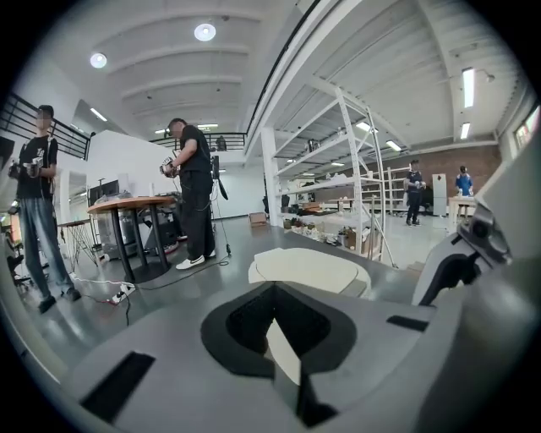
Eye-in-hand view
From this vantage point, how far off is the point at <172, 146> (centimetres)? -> Estimated at 409.1 cm.
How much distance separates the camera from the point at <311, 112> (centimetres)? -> Depth: 239.6 cm.
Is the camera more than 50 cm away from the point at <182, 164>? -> Yep
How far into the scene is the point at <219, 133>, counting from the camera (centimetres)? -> Estimated at 442.2 cm.
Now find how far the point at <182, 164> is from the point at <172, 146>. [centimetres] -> Roughly 500.4 cm in a straight line.
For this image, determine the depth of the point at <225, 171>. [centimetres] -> 561.0 cm.
